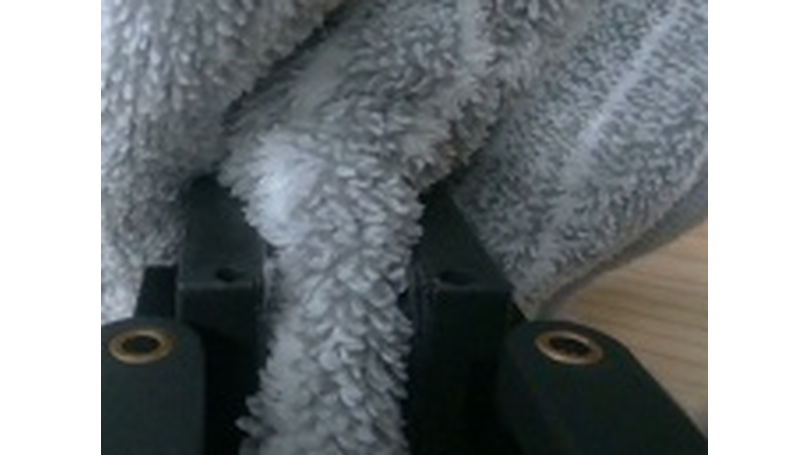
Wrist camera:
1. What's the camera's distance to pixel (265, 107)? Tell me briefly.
The image puts pixel (265, 107) at a depth of 0.087 meters.
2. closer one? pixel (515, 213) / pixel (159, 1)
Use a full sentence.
In the depth comparison of pixel (515, 213) and pixel (159, 1), the closer one is pixel (159, 1).
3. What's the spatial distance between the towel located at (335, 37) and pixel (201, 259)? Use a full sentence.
From the towel located at (335, 37) to pixel (201, 259) it is 0.030 meters.
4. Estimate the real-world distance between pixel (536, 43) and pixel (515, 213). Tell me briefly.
Pixel (536, 43) and pixel (515, 213) are 0.022 meters apart.
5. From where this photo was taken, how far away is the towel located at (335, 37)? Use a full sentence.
The distance between the lens and the towel located at (335, 37) is 0.087 meters.
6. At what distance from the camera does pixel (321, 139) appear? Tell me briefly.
Pixel (321, 139) has a depth from the camera of 0.086 meters.
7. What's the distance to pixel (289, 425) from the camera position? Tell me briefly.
The camera is separated from pixel (289, 425) by 0.076 meters.
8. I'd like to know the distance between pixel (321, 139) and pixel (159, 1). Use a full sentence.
The direct distance between pixel (321, 139) and pixel (159, 1) works out to 0.024 meters.
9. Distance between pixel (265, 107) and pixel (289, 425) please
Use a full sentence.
The vector from pixel (265, 107) to pixel (289, 425) has a length of 0.036 meters.
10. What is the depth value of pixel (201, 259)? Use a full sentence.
Seen from the camera, pixel (201, 259) lies at a depth of 0.078 meters.
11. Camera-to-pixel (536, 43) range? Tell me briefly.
From the lens, pixel (536, 43) is about 0.093 meters away.
